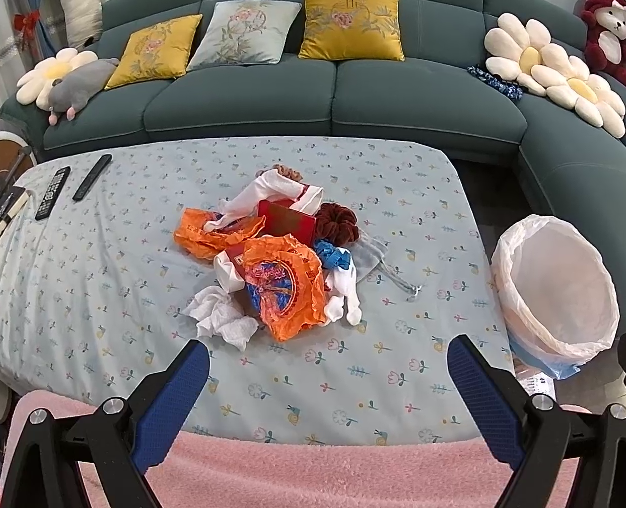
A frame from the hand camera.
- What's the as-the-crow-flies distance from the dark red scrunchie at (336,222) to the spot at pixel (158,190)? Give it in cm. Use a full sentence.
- Taking depth into account, the dark red scrunchie at (336,222) and the spot at pixel (158,190) are 37.0 centimetres apart.
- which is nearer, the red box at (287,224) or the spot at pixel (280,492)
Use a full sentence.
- Comparing the red box at (287,224) and the spot at pixel (280,492), the smaller distance from the camera belongs to the spot at pixel (280,492).
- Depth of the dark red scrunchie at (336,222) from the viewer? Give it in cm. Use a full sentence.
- The distance from the camera to the dark red scrunchie at (336,222) is 43.3 centimetres.
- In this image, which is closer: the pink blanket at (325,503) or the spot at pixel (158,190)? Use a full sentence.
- Between the pink blanket at (325,503) and the spot at pixel (158,190), the one closer to the camera is the pink blanket at (325,503).
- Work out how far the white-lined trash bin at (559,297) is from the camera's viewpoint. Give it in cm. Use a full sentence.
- The camera sees the white-lined trash bin at (559,297) at a depth of 47.6 centimetres.
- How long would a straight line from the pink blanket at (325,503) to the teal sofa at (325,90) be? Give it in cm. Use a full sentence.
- Taking depth into account, the pink blanket at (325,503) and the teal sofa at (325,90) are 107.4 centimetres apart.
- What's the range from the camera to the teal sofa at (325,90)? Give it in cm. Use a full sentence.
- The photo places the teal sofa at (325,90) at a depth of 95.2 centimetres.
